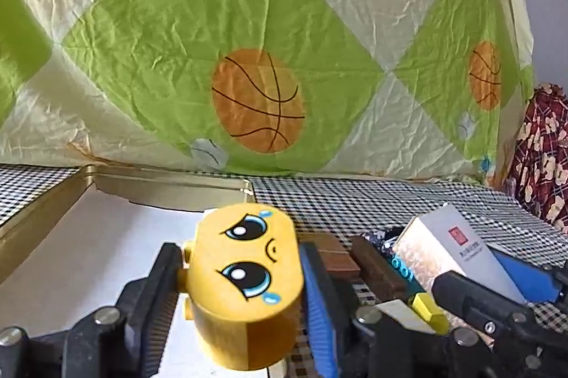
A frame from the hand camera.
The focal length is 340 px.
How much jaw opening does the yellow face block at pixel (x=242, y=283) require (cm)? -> 3.6 centimeters
